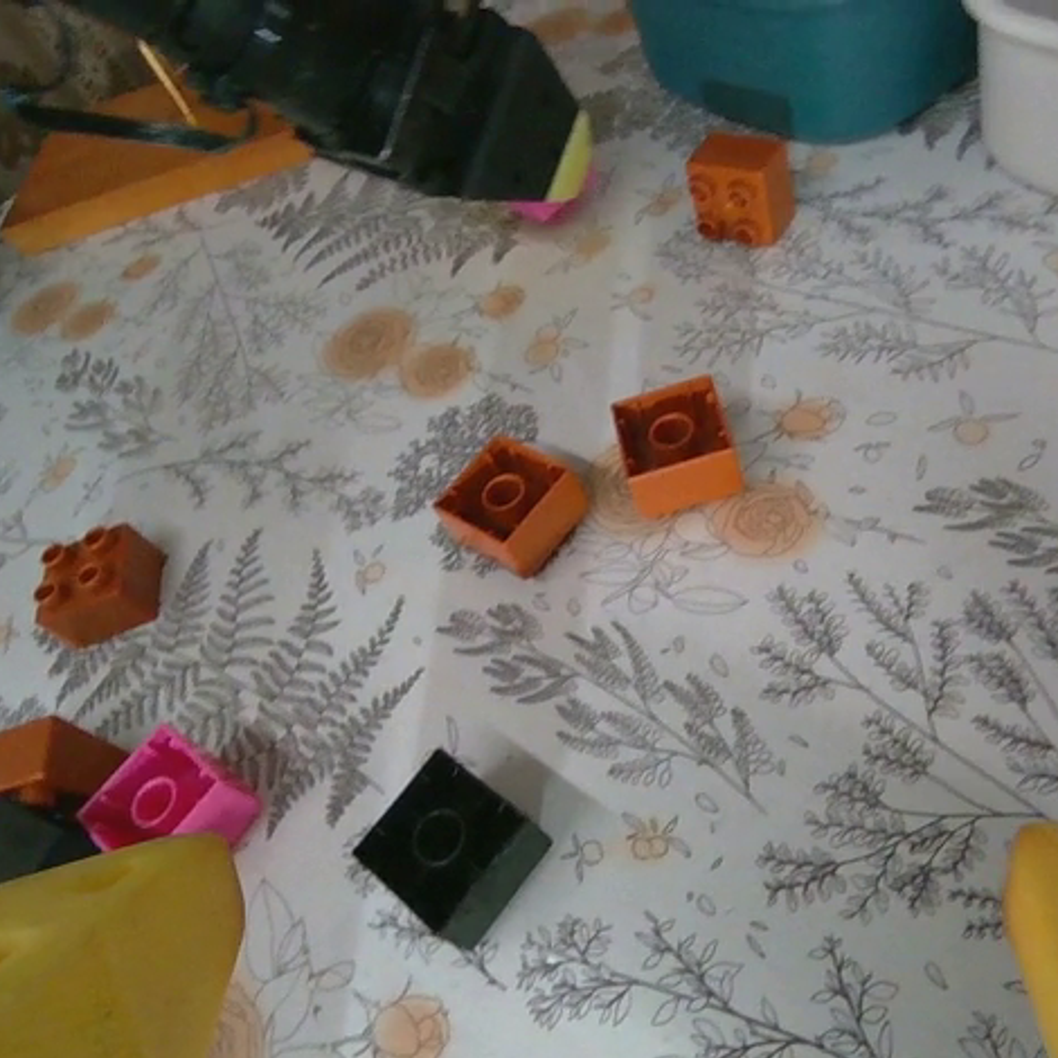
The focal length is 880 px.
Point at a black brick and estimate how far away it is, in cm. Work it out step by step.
Pixel: (451, 845)
Opposite edges: (391, 801), (512, 899)
Size in the image = sqrt((512 - 391)^2 + (899 - 801)^2) = 156 px
Physical size ≈ 3.7 cm
Distance from the camera = focal length * physical size / size in the image = 880 * 3.7 / 156 = 20.9 cm
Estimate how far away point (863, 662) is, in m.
0.224
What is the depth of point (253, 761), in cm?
25.6
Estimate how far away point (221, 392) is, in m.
0.364
